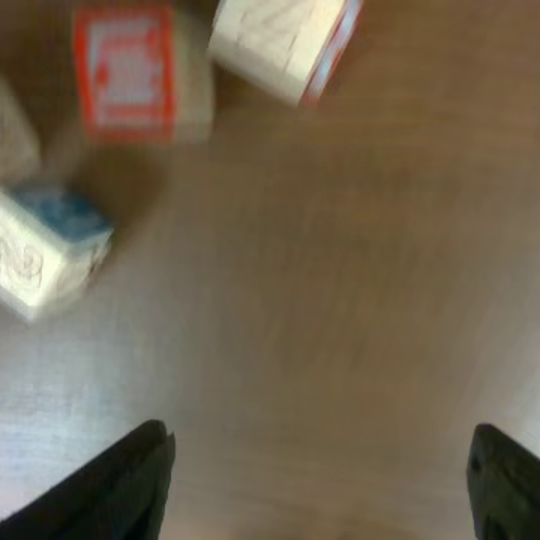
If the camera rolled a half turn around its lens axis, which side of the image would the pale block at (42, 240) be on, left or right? right
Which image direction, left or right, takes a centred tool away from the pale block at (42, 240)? right
